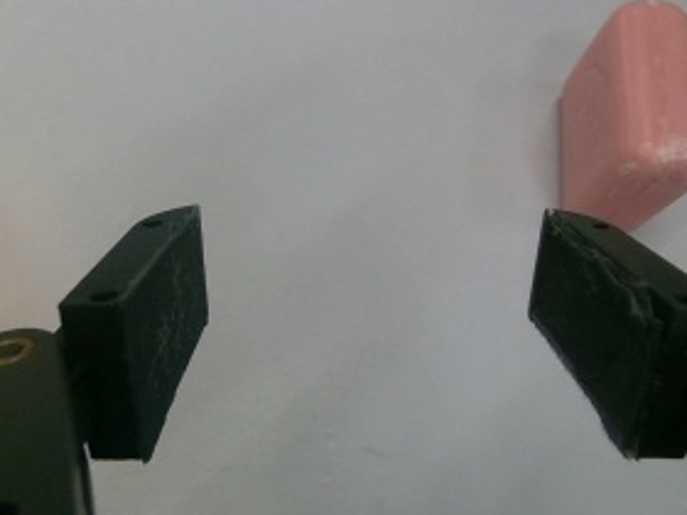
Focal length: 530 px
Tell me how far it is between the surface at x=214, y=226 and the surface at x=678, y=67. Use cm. Straight line: 17.6 cm.
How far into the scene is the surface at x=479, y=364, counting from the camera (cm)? Somewhere near 19.2 cm.
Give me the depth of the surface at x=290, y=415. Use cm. About 18.1 cm from the camera.
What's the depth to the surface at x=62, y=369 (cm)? Depth: 7.0 cm.
